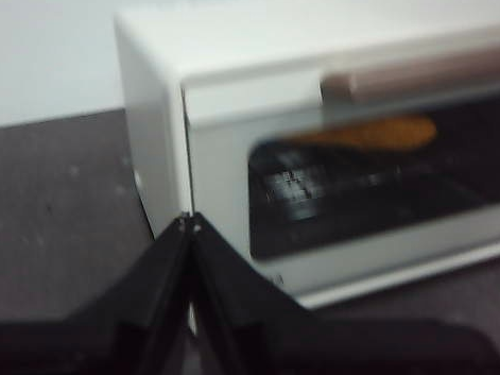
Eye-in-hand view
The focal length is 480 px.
Prompt: Determine how far the end effector tips are from the handle.
(a) 32.3 centimeters
(b) 16.7 centimeters
Response: (b) 16.7 centimeters

